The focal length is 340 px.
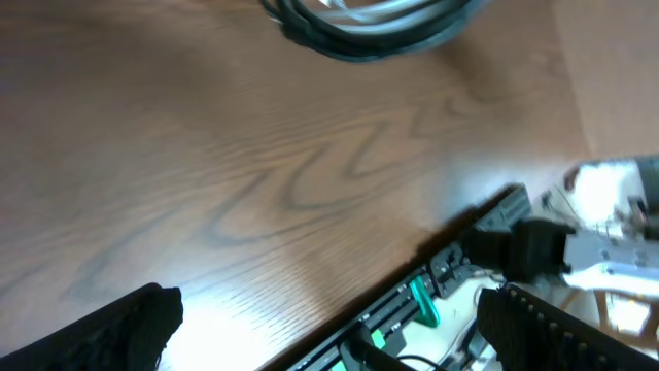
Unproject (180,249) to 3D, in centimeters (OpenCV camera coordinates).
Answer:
(-15.0, 6.4, 33.0)

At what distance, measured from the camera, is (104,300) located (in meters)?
0.29

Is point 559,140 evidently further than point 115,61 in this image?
Yes

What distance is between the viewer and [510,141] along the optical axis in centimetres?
65.0

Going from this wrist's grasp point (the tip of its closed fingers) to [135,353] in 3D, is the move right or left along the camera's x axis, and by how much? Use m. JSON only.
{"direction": "left", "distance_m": 0.047}

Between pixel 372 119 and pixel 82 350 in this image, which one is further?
pixel 372 119

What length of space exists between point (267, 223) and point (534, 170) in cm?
59.0

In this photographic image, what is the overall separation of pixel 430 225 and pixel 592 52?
0.62m

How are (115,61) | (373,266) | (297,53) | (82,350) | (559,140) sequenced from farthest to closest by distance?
(559,140) > (373,266) > (297,53) > (115,61) > (82,350)

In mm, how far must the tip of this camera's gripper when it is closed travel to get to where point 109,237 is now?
286

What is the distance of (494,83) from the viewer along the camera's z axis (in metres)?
0.64

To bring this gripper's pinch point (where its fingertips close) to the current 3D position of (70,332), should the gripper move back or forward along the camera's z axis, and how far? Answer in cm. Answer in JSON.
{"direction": "back", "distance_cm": 2.9}

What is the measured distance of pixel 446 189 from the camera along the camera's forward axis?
1.783 feet

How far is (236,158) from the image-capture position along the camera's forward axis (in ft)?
1.20

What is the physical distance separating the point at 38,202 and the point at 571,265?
0.53 metres

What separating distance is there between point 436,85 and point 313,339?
0.42m

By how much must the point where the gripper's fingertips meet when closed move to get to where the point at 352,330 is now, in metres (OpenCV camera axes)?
(0.026, 0.142, 0.312)

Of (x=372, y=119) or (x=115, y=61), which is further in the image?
(x=372, y=119)

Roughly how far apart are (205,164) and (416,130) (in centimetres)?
31.7

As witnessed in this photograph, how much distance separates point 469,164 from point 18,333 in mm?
599

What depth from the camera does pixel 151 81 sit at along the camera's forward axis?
1.068 feet

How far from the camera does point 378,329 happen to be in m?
0.43

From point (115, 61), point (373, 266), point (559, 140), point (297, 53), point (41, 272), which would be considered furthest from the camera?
point (559, 140)

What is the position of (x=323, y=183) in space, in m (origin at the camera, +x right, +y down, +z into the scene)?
(-0.010, -0.002, 0.423)

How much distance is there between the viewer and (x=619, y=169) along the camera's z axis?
3.04 metres

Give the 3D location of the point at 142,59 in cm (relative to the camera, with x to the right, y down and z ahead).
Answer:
(-18.4, -12.3, 32.2)

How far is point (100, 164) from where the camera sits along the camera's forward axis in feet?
0.98
